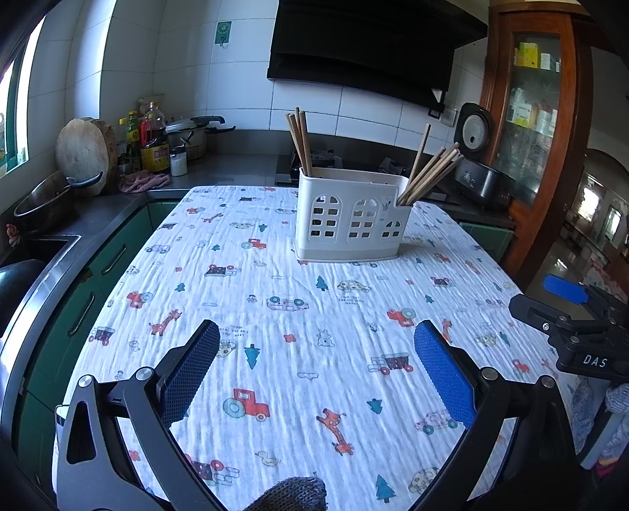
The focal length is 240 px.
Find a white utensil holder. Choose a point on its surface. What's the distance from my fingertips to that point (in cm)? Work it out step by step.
Where the fingertips would meet: at (316, 317), depth: about 13.1 cm
White utensil holder: at (350, 219), depth: about 37.1 cm
Forward = object depth - fingertip depth = 37.1 - 13.1 = 24.0 cm
Right of the fingertips: about 5.1 cm
Down from the fingertips: about -8.9 cm
Distance = sqrt(forward^2 + right^2 + down^2) = sqrt(24.0^2 + 5.1^2 + (-8.9)^2) = 26.1 cm
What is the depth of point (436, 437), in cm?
17.6
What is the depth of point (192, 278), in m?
0.34
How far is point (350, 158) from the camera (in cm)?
116.9
